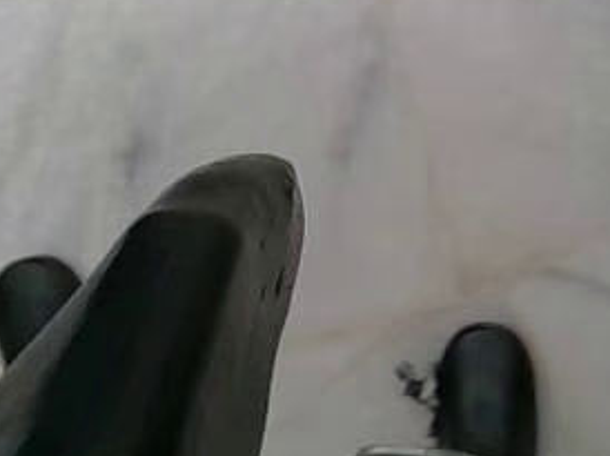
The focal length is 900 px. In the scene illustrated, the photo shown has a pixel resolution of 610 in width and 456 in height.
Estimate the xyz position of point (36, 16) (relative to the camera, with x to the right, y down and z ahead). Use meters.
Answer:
(-0.204, -0.163, 0.704)

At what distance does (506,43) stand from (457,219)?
0.447ft

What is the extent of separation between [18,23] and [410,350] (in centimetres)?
38.6

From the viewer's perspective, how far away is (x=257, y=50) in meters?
0.678

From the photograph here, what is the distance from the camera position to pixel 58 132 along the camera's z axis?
703mm

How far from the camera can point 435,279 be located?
0.664m

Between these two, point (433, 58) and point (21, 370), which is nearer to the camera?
point (21, 370)

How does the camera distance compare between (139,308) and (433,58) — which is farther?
(433,58)

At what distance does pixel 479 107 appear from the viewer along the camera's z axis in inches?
25.79

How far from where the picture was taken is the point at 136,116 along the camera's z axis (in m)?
0.693

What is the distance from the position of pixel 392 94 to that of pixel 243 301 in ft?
1.968

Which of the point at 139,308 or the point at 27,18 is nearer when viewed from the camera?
the point at 139,308

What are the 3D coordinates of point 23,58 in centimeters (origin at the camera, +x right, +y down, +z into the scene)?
(-21.2, -13.0, 70.6)

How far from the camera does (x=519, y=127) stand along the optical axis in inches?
25.64

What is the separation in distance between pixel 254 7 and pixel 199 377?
637 millimetres

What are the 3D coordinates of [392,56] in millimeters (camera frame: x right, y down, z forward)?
(66, -128, 663)

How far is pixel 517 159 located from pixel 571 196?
0.048 metres

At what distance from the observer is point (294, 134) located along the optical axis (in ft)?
2.219

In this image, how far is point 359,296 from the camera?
672mm

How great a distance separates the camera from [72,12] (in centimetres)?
70.0

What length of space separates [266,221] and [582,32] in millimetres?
610
